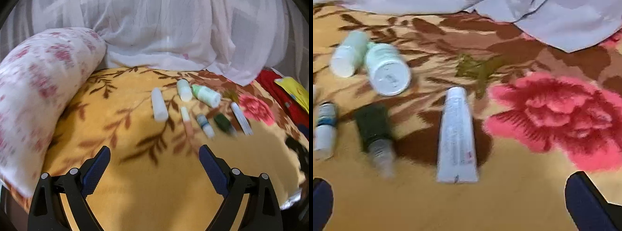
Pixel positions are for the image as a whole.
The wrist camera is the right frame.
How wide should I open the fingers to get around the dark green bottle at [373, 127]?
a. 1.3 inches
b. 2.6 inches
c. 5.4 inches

a

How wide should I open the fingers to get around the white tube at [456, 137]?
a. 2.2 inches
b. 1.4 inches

b

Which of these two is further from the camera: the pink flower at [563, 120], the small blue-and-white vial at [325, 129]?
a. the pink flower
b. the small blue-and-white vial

a

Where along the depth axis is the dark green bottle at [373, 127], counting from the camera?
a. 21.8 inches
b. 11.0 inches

b

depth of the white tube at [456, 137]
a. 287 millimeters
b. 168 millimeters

a

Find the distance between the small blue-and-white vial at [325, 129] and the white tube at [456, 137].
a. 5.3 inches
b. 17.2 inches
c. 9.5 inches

a

